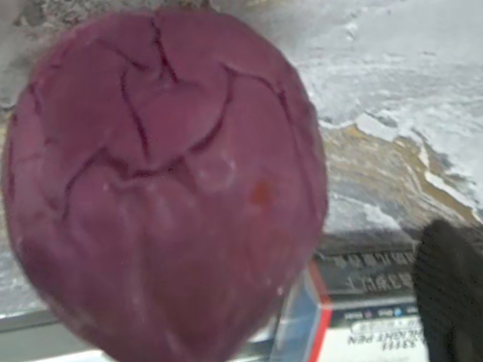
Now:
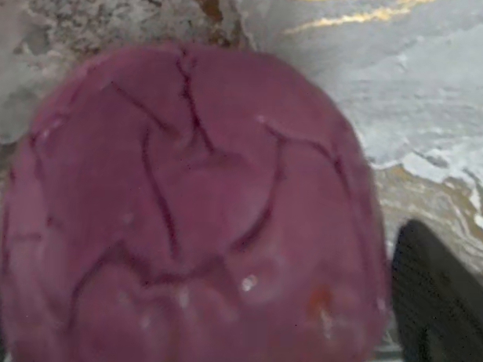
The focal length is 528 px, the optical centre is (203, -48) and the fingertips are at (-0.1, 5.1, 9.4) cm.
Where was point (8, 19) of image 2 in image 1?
out of view
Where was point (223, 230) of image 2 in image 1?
[184, 137]
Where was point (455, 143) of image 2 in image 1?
[401, 104]
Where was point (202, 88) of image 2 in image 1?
[170, 37]
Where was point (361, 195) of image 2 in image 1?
[301, 123]
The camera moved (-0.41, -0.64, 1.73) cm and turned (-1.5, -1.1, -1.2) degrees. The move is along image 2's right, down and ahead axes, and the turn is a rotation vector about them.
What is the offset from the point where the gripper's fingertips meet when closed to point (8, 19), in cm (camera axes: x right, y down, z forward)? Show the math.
Match in image 1: out of view, so can't triangulate
Depth ~ 9.3 cm
Right of the camera = (x - centre x) * depth / focal length = (8 - 203) * 9.3 / 528 = -3.4 cm
Down from the camera = (y - centre y) * depth / focal length = (19 - (-48)) * 9.3 / 528 = 1.2 cm
Offset = (right, down, depth) - fingertips = (-3.4, 1.2, 9.3) - (-0.1, 5.1, 9.4) = (-3.3, -3.9, -0.1) cm
Between the fingers? no
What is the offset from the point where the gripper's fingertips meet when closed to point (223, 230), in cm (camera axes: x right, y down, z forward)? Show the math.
Match in image 1: (184, 137)
Lens distortion: small
With the camera's turn undone = (184, 137) rotated by (1.5, 1.1, 1.2) degrees = (191, 121)
Parallax in y = 121 - 230 = -109 px
Pixels from centre = 121 - (-48) = 169 px
Depth = (focal length * move down - pixels from centre * move ahead) / parallax = (528 * (-0.64) - 169 * 1.73) / (-109) = (-337.92 - 292.37) / (-109) = -630.29 / (-109) = 5.8 cm
Right of the camera ~ 0.2 cm
Down from the camera ~ 2.8 cm
Offset = (right, down, depth) - fingertips = (0.2, 2.8, 5.8) - (-0.1, 5.1, 9.4) = (0.3, -2.3, -3.6) cm
Between the fingers? no
